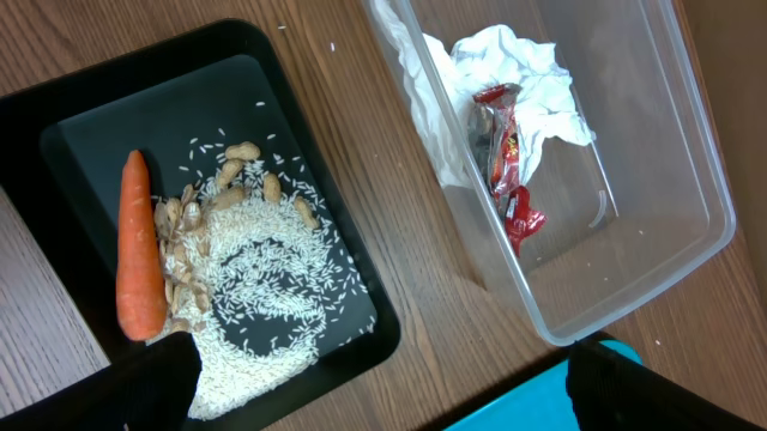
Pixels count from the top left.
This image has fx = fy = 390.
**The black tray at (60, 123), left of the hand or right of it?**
left

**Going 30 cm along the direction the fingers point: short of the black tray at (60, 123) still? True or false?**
false

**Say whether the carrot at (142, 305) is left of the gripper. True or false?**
true

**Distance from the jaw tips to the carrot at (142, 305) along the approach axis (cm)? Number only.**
14.2

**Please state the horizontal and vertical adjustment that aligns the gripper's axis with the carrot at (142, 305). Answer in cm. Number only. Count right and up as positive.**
[-16.9, -10.1]

